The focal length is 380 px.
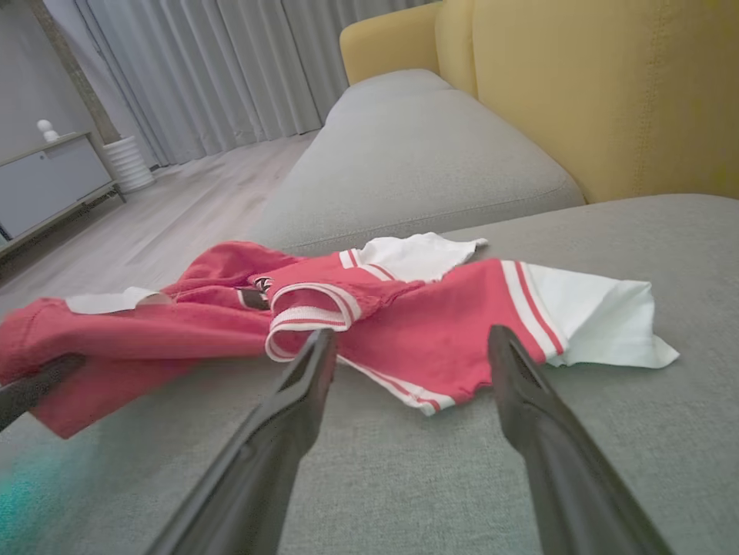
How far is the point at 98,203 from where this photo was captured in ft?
9.941

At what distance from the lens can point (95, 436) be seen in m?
0.262

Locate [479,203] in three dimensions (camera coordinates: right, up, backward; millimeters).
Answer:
(160, 109, -553)

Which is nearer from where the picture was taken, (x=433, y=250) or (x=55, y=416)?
(x=55, y=416)

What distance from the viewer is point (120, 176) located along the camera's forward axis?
294.2 cm

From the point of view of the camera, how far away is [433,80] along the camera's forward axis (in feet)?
5.637

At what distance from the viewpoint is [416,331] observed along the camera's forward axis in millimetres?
241

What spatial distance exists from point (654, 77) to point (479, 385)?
46.1 centimetres

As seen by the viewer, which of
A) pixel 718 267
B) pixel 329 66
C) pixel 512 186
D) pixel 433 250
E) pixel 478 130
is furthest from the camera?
pixel 329 66

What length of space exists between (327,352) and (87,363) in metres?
0.219

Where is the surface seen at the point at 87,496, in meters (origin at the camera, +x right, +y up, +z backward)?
(-0.165, -0.128, -0.222)

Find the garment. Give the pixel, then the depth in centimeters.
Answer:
(412,315), 24.6 centimeters

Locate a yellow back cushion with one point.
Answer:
[645, 92]

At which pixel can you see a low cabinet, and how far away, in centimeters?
(5, 193), 205.9 centimeters

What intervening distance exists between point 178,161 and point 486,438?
13.931 feet

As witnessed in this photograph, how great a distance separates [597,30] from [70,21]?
4054 mm

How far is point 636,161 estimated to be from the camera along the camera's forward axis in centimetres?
48.2

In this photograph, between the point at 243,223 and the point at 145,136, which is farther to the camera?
the point at 145,136

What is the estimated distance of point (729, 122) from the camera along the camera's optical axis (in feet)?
1.387

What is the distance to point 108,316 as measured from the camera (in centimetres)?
24.4
